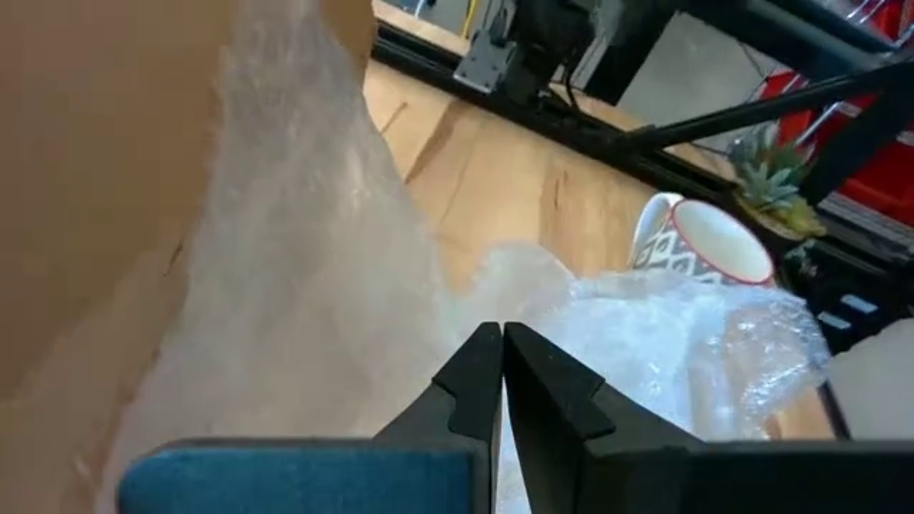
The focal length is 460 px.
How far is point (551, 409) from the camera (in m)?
0.070
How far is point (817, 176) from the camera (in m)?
0.536
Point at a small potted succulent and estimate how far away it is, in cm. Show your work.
Pixel: (779, 216)
Edge pixels: (763, 129), (786, 252)
Size in pixels = √((786 − 763)² + (252 − 129)²) = 125 px
True size ≈ 14.5 cm
Distance = focal length × true size ÷ size in pixels = 460 × 14.5 ÷ 125 = 53.4 cm
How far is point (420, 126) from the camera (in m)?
0.488
